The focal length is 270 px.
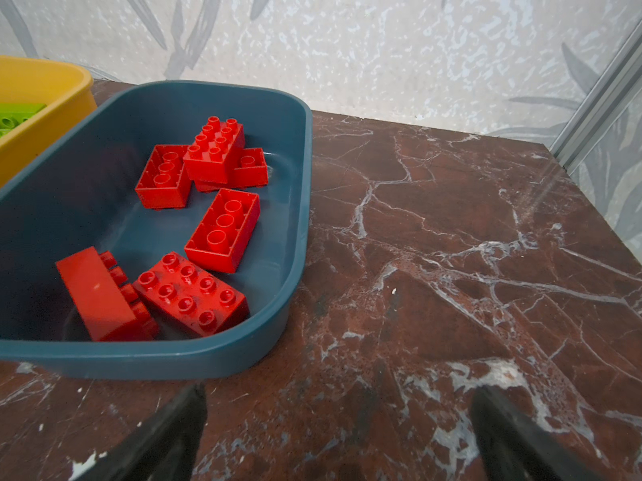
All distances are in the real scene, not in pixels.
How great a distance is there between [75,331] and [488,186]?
0.384 m

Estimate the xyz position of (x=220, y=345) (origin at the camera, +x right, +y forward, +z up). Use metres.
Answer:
(-0.039, 0.108, -0.038)

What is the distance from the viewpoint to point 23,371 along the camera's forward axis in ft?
0.524

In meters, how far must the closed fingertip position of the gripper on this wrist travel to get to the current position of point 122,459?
0.058

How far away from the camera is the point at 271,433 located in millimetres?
146

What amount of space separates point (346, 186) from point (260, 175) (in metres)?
0.089

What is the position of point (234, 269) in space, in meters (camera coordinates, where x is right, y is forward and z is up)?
(-0.062, 0.198, -0.020)

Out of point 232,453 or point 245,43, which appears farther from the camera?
point 245,43

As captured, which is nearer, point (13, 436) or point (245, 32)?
point (13, 436)

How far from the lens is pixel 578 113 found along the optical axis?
1.200 ft

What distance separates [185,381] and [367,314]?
120 millimetres

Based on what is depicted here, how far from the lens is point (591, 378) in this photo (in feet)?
0.570

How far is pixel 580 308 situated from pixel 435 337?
0.437 ft

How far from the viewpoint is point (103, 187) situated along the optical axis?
0.213 m

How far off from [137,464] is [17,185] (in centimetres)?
17.3

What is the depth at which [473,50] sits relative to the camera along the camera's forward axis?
0.348m

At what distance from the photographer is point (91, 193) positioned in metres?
0.203

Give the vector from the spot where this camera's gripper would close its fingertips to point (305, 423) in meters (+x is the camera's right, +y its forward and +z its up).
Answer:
(-0.012, 0.056, -0.044)

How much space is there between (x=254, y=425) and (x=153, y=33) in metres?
0.472

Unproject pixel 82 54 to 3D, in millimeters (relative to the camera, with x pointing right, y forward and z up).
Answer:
(-348, 417, 255)

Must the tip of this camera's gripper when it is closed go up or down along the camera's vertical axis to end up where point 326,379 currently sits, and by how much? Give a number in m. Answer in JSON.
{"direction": "down", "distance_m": 0.029}

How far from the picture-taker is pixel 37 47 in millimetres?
419

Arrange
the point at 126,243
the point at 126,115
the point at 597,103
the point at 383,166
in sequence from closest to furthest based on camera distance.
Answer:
1. the point at 126,243
2. the point at 126,115
3. the point at 383,166
4. the point at 597,103

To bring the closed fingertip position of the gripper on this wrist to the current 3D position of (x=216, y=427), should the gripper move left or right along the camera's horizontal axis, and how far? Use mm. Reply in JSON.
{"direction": "left", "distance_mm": 59}

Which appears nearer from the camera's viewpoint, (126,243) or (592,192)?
(126,243)

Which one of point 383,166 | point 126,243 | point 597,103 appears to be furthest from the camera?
point 597,103

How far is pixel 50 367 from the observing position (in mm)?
126
